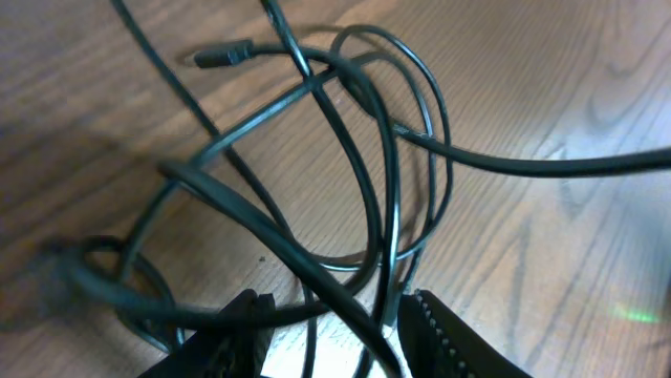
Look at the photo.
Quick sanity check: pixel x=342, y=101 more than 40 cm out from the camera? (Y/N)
N.
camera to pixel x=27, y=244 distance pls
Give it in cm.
About 14.1 cm.
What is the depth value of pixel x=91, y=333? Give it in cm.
About 14.3 cm.
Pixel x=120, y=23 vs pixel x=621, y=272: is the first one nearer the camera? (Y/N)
Y.
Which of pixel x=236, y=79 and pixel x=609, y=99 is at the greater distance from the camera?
Pixel x=609, y=99.
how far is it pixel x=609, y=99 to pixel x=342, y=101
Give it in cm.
About 29.6 cm.
